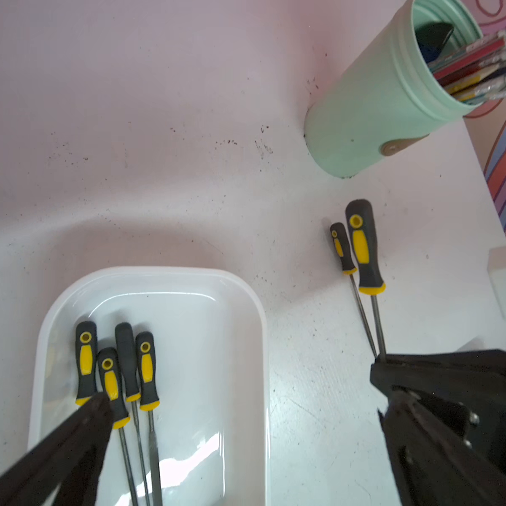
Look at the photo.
- sideways offset the mint-green cup vs gripper
- 12.9 cm to the right
- Need the vertical delta between the gripper's pointing axis and the mint-green cup in gripper coordinates.
- 8.2 cm up
- What's the camera depth reading for the mint-green cup?
- 26.5 cm
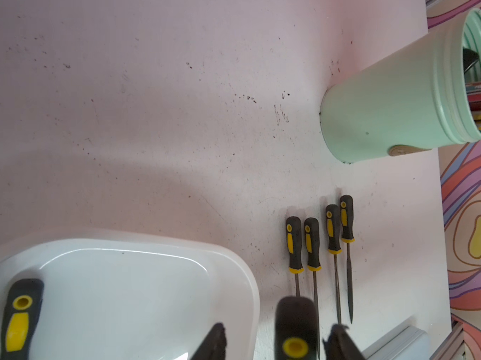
- sideways offset the mint-green cup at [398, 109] vs gripper
- 12.2 cm to the right
- Need the vertical delta between the gripper's pointing axis and the mint-green cup in gripper coordinates.
- 6.0 cm up
- What's the camera depth reading for the mint-green cup?
- 23.6 cm
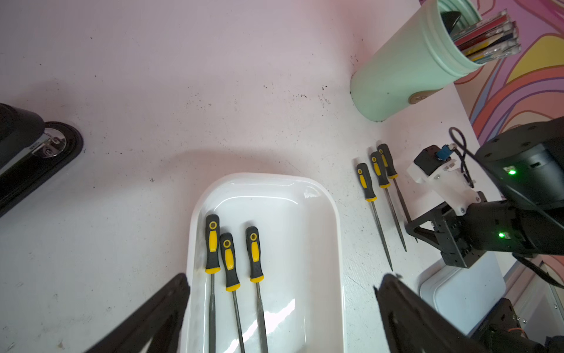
- sideways offset the mint-green cup vs gripper
- 18.3 cm to the right
- Need the vertical delta between the gripper's pointing axis and the mint-green cup in gripper coordinates.
- 9.4 cm up
- What's the camera depth reading for the mint-green cup?
- 26.2 cm
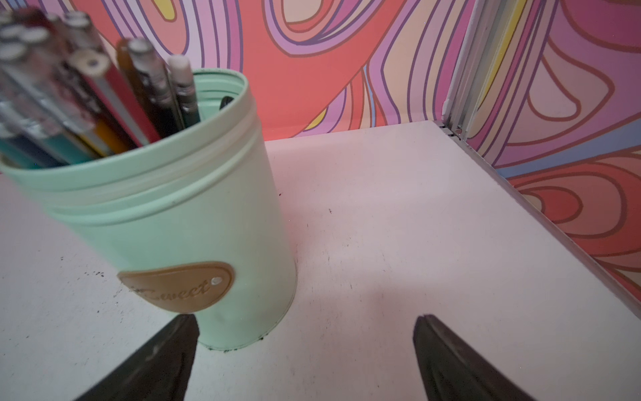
- sideways offset the mint-green cup vs gripper
- 5.2 cm to the left
- Need the vertical delta between the gripper's pointing axis and the mint-green cup in gripper coordinates.
- 4.8 cm up
- What's the camera depth reading for the mint-green cup?
- 8.6 cm
